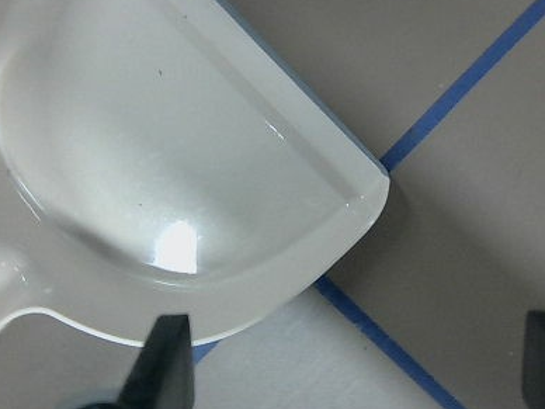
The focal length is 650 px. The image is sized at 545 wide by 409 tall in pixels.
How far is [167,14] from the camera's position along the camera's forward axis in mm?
346

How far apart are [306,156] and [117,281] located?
0.126 m

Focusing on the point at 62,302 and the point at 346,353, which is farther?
the point at 346,353

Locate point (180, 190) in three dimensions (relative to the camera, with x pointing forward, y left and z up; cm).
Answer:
(35.9, 5.0, 0.8)

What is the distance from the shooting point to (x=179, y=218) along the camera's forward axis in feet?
1.189

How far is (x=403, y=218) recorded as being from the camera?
37.8 centimetres

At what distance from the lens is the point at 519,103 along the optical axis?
374mm

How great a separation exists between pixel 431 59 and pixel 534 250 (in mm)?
130

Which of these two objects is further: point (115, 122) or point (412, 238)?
point (412, 238)

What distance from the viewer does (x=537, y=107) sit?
1.228 ft

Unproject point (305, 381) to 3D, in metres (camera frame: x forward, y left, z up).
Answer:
(0.388, -0.020, -0.105)

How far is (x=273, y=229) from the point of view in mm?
373

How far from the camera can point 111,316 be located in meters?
0.356

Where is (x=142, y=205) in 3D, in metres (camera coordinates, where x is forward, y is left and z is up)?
(0.359, 0.071, -0.001)

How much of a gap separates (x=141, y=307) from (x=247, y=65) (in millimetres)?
145

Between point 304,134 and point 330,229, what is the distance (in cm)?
5.8

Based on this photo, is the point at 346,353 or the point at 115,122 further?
the point at 346,353

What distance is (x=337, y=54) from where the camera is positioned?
364 millimetres

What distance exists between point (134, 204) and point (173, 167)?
0.096ft

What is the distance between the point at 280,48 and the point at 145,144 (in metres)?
0.091

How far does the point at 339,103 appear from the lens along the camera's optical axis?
367 mm
